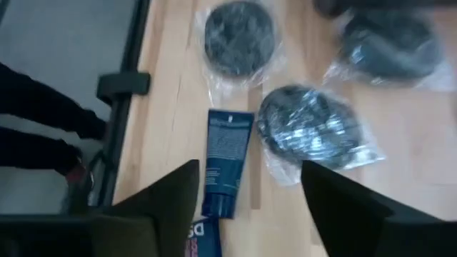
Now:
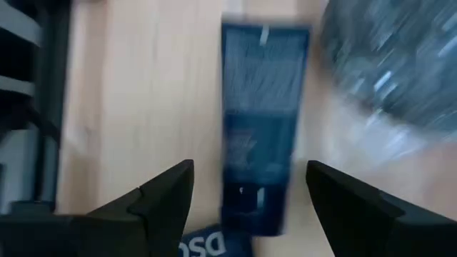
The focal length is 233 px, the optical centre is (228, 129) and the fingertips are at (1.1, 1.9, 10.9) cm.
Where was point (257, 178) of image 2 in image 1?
[220, 191]
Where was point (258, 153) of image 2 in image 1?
[221, 179]
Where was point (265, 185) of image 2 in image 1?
[223, 194]
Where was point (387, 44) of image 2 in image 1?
[291, 125]
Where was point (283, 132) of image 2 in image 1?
[235, 168]
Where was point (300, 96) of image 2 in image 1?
[246, 149]
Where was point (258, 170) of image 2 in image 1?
[221, 187]
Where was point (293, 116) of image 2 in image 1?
[242, 160]
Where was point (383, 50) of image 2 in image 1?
[289, 126]
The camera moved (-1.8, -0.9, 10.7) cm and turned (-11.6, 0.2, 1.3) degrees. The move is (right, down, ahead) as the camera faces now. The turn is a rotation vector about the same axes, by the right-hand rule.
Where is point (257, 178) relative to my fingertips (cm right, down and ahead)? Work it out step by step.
Match in image 1: (220, 191)
Lens distortion: small
With the camera's turn undone = (220, 191) rotated by (11.6, -0.2, -1.3) degrees = (220, 143)
Parallax in x = 220 − 257 = -37 px
Pixels from centre = 220 − 228 = -8 px
Depth = (focal length × move right − pixels from centre × move ahead) ÷ parallax = (233 × (-1.8) − (-8) × 10.7) ÷ (-37) = (-419.4 − (-85.6)) ÷ (-37) = -333.8 ÷ (-37) = 9.0 cm
Right of the camera = (x − centre x) × depth ÷ focal length = (257 − 228) × 9.0 ÷ 233 = 1.1 cm
Down from the camera = (y − centre y) × depth ÷ focal length = (178 − 129) × 9.0 ÷ 233 = 1.9 cm
Offset = (right, down, depth) − fingertips = (1.1, 1.9, 9.0) − (1.1, 1.9, 10.9) = (0.0, 0.0, -1.9) cm
Between the fingers? yes
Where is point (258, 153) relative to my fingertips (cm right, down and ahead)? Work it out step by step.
Match in image 1: (221, 179)
Lens distortion: small
With the camera's turn undone = (221, 179) rotated by (11.6, -0.2, -1.3) degrees = (221, 131)
Parallax in x = 221 − 258 = -37 px
Pixels from centre = 221 − 228 = -7 px
Depth = (focal length × move right − pixels from centre × move ahead) ÷ parallax = (233 × (-1.8) − (-7) × 10.7) ÷ (-37) = (-419.4 − (-74.9)) ÷ (-37) = -344.5 ÷ (-37) = 9.3 cm
Right of the camera = (x − centre x) × depth ÷ focal length = (258 − 228) × 9.3 ÷ 233 = 1.2 cm
Down from the camera = (y − centre y) × depth ÷ focal length = (153 − 129) × 9.3 ÷ 233 = 1.0 cm
Offset = (right, down, depth) − fingertips = (1.2, 1.0, 9.3) − (1.1, 1.9, 10.9) = (0.1, -0.9, -1.6) cm
Between the fingers? maybe
